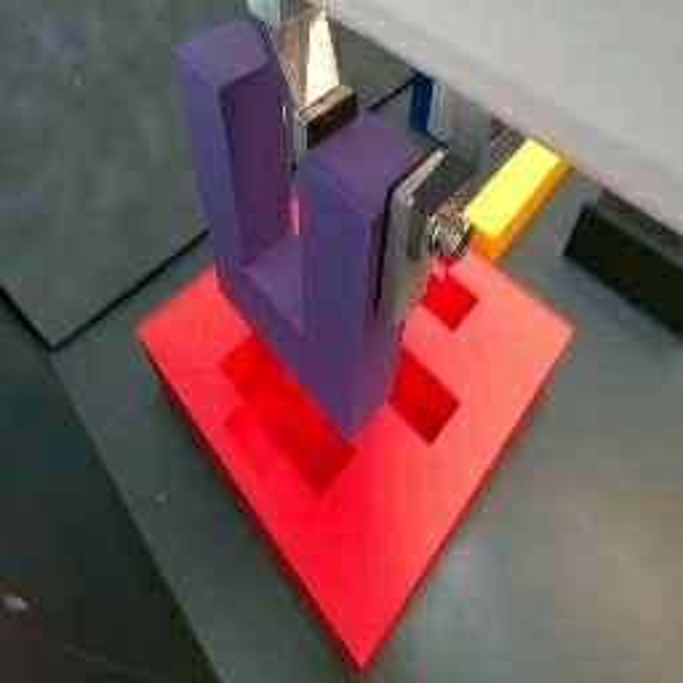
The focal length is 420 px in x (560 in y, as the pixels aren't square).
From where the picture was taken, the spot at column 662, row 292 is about 360 millimetres away.
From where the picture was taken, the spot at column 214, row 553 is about 285 millimetres away.
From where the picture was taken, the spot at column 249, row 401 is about 334 millimetres away.
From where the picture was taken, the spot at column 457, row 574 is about 277 millimetres away.
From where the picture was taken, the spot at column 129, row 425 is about 333 millimetres away.
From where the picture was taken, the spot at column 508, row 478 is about 308 millimetres away.
